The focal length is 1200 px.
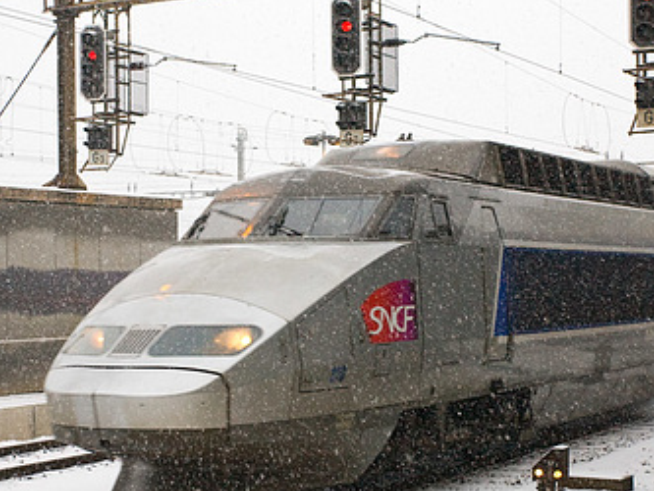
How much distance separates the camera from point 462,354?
999 cm

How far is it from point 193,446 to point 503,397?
158 inches

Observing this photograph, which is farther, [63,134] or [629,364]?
[63,134]

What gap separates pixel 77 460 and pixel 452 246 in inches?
178

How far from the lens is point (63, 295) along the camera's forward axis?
16.4 metres

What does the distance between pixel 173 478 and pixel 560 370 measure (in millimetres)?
4650

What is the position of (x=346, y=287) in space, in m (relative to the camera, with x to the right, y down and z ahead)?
(0.14, 0.31, 8.65)

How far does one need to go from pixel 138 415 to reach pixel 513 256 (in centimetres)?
453

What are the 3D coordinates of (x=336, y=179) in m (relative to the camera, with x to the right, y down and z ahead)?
(0.08, -0.55, 10.05)

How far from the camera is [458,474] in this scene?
10738 mm

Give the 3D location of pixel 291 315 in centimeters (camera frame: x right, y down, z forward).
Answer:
(-24, 48, 819)

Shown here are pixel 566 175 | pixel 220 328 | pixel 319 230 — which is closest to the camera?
pixel 220 328

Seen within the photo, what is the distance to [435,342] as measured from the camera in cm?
958

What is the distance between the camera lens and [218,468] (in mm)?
8398

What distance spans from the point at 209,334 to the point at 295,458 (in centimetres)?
114

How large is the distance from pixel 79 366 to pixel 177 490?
115 cm

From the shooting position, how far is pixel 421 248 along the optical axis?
31.5 ft

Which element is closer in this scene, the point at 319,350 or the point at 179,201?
the point at 319,350

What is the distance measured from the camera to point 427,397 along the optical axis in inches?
373

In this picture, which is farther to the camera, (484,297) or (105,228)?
(105,228)

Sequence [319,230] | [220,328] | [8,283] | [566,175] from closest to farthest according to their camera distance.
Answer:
[220,328] → [319,230] → [566,175] → [8,283]

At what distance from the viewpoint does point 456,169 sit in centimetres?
1104

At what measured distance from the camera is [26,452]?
12.8 metres
